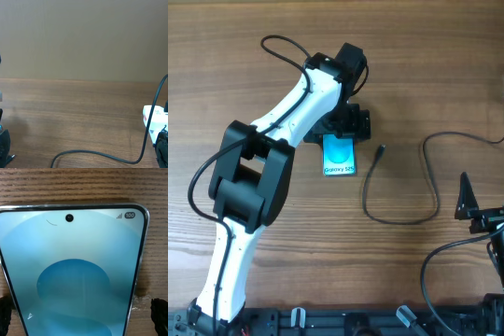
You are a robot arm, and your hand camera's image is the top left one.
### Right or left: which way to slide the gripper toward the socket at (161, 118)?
right

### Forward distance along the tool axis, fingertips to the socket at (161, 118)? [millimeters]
roughly 193 mm

